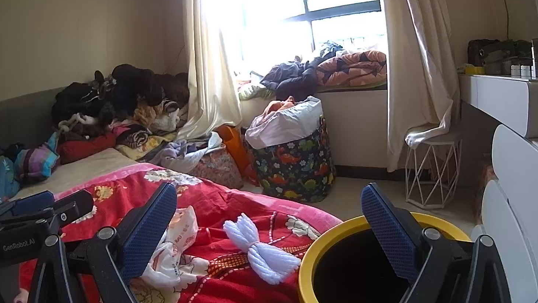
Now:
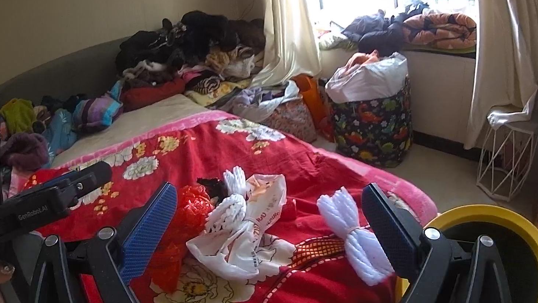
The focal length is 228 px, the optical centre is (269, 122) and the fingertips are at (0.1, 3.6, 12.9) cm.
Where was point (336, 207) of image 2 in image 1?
[238, 229]
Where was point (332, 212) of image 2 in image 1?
[235, 233]
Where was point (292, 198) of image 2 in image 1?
[205, 228]
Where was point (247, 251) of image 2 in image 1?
[168, 263]
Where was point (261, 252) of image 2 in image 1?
[182, 267]
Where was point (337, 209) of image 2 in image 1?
[239, 230]
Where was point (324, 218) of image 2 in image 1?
[231, 239]
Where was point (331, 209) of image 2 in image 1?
[234, 231]
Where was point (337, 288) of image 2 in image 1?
[246, 289]
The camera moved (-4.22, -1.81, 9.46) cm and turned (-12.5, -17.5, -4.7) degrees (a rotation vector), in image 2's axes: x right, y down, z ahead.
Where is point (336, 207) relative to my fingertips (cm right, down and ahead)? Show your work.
Same point in image 1: (238, 229)
Lens distortion: too large to triangulate
Estimated depth ≈ 28.9 cm
Right of the camera ≈ 9.2 cm
Down from the camera ≈ 11.7 cm
Offset = (right, down, depth) − fingertips = (9.2, 11.7, 28.9) − (0.1, 3.6, 12.9) = (9.1, 8.1, 16.0) cm
Between the fingers? no
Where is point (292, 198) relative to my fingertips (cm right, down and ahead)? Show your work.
Same point in image 1: (205, 228)
Lens distortion: too large to triangulate
Estimated depth ≈ 35.9 cm
Right of the camera ≈ 3.6 cm
Down from the camera ≈ 12.6 cm
Offset = (right, down, depth) − fingertips = (3.6, 12.6, 35.9) − (0.1, 3.6, 12.9) = (3.5, 9.0, 23.0) cm
Between the fingers? no
